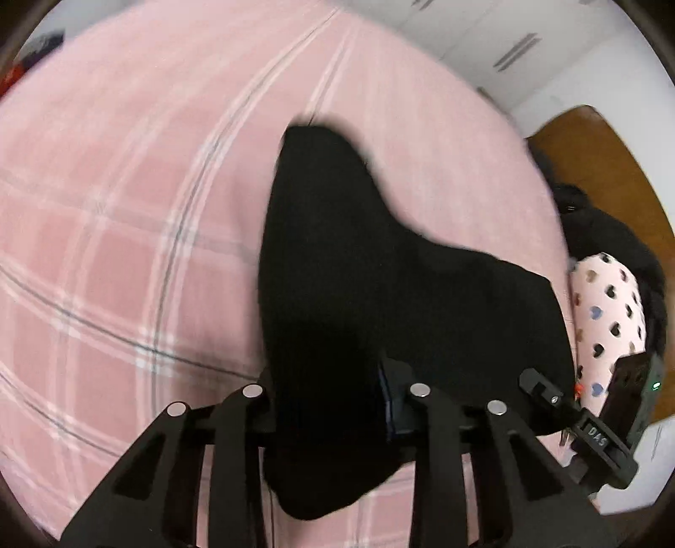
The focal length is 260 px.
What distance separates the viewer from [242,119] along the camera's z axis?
18.1 centimetres

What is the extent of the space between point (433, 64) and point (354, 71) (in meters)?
0.675

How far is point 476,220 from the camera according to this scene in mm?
318

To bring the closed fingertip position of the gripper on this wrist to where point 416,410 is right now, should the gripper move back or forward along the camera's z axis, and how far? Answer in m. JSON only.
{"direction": "back", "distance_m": 0.053}

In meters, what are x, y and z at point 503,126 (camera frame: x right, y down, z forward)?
(0.714, -0.645, 0.801)

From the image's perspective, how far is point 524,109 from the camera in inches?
52.64

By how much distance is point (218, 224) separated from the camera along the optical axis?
148mm

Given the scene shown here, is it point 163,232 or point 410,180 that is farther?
point 410,180

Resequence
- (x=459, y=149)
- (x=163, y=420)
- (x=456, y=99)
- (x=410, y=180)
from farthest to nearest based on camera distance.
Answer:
(x=456, y=99), (x=459, y=149), (x=410, y=180), (x=163, y=420)

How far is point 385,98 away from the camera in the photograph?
0.324 metres

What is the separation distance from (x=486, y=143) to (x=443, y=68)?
572mm

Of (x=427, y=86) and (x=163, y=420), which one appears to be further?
(x=427, y=86)

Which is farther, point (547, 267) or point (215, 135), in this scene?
point (547, 267)

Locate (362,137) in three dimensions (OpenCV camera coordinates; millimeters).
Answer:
(29, -152, 251)

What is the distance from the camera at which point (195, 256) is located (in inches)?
5.36

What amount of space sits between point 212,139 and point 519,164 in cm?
86.8

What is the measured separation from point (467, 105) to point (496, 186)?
40.8 cm

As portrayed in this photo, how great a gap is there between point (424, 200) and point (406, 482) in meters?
0.274

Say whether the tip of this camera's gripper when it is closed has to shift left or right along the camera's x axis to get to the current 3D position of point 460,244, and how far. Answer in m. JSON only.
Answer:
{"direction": "right", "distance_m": 0.146}

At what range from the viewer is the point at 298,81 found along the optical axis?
23.7 cm

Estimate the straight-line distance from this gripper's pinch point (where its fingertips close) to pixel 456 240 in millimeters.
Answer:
213

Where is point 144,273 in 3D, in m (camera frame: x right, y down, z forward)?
(-0.108, -0.003, 0.120)

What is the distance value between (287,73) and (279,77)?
0.70 inches

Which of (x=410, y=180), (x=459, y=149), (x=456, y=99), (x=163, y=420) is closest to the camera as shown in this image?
(x=163, y=420)

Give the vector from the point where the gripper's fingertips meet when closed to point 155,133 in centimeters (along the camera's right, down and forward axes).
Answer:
(-13.6, -14.5, 1.1)

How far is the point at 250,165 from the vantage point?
6.78 inches

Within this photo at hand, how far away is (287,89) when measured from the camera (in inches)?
8.71
